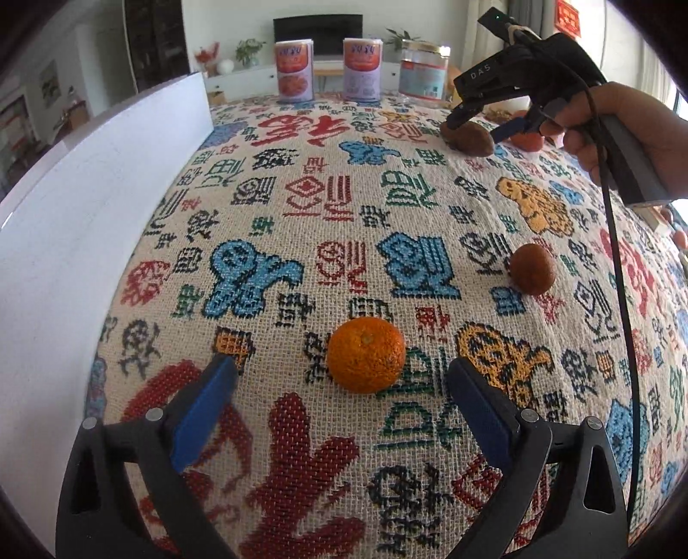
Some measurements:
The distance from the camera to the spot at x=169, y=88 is 17.1 cm.
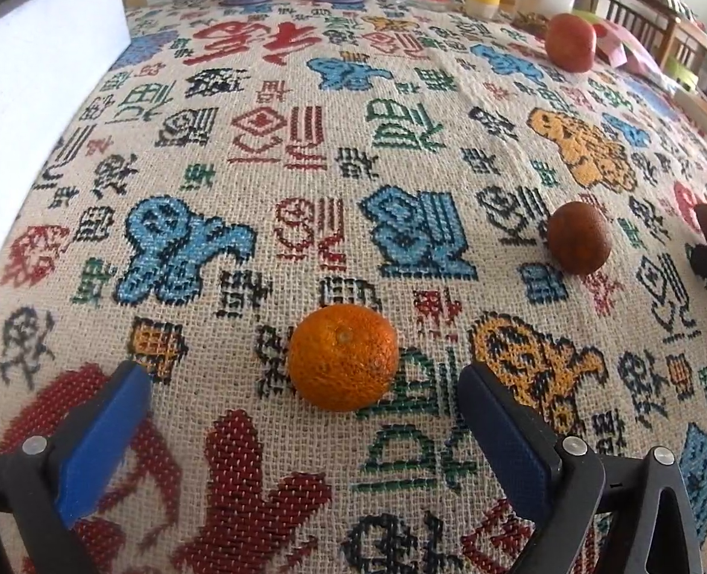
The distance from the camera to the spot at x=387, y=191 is 16.6 cm.
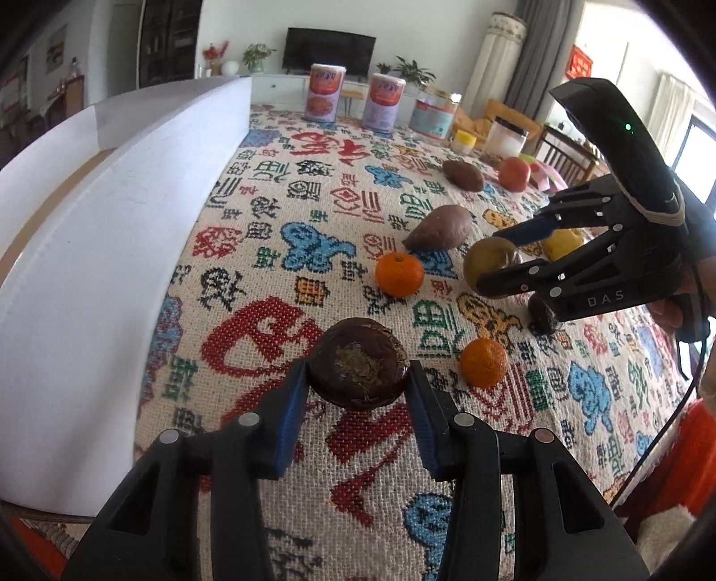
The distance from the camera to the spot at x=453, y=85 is 213.6 cm.
